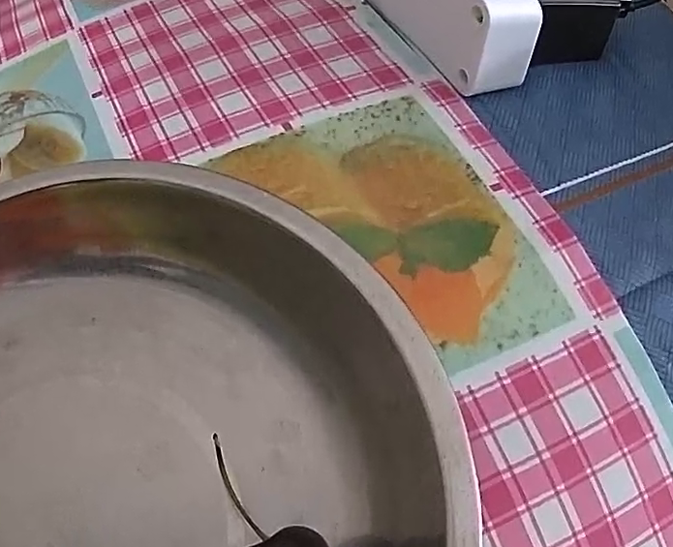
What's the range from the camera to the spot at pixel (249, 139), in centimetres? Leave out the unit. 23.2
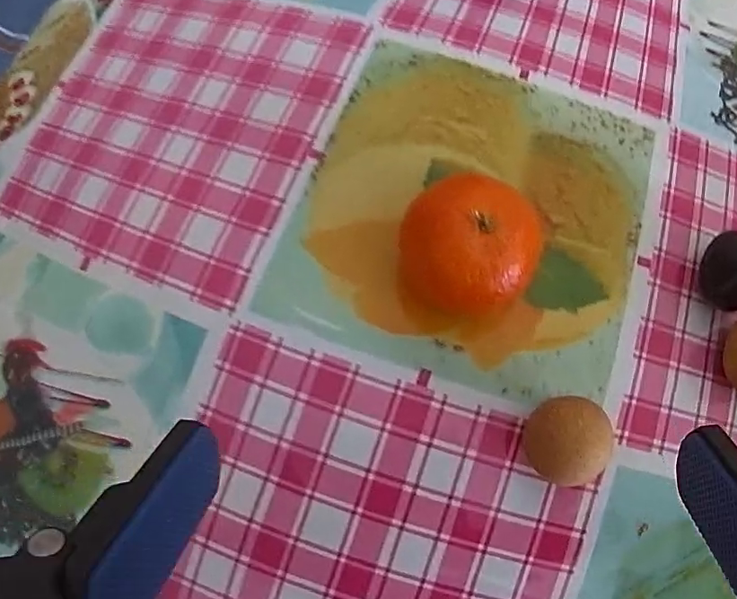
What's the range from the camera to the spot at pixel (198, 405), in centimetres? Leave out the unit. 16.3
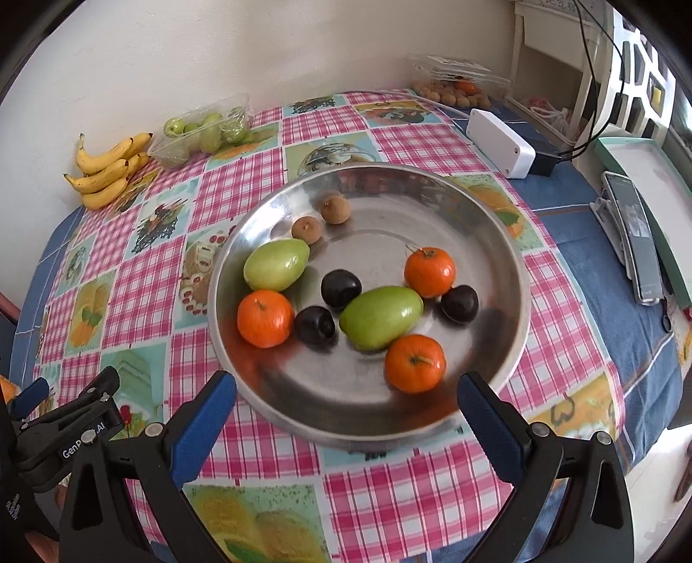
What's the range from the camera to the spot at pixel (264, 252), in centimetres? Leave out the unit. 19.0
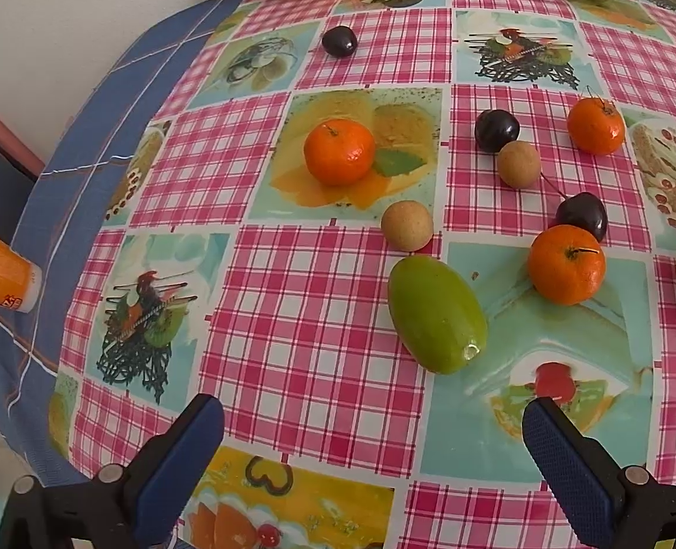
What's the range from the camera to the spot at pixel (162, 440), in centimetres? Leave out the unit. 7.7
